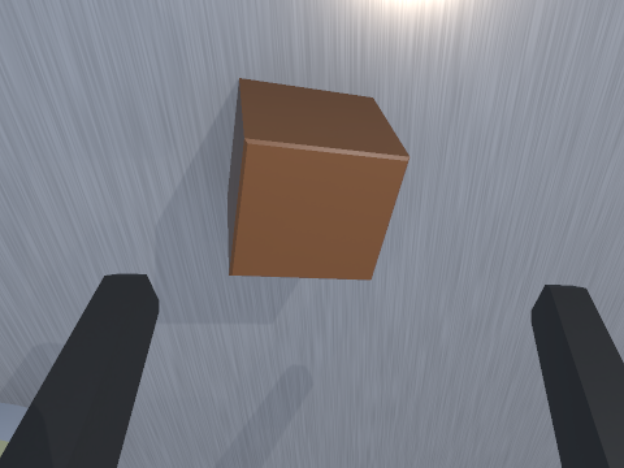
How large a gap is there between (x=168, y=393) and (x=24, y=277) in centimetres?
7.5

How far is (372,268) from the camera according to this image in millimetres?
137

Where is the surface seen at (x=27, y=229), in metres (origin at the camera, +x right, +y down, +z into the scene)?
(-0.084, -0.001, 0.159)

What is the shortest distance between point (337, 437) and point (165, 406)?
8.6 centimetres

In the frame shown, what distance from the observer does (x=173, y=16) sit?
129 millimetres

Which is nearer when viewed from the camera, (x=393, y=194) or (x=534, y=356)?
(x=393, y=194)

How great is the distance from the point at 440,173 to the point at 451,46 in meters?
0.042

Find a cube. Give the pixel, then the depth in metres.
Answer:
(310, 182), 0.118 metres

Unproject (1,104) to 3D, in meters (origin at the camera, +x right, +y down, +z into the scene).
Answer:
(-0.079, -0.033, 0.137)

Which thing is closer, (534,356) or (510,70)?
(510,70)

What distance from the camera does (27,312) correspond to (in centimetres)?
17.8

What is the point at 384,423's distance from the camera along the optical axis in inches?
9.89

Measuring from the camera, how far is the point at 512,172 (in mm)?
172

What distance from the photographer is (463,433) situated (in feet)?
0.884

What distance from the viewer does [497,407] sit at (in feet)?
0.852

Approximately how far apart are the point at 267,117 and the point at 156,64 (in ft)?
0.121

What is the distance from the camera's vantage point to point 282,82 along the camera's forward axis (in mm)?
143
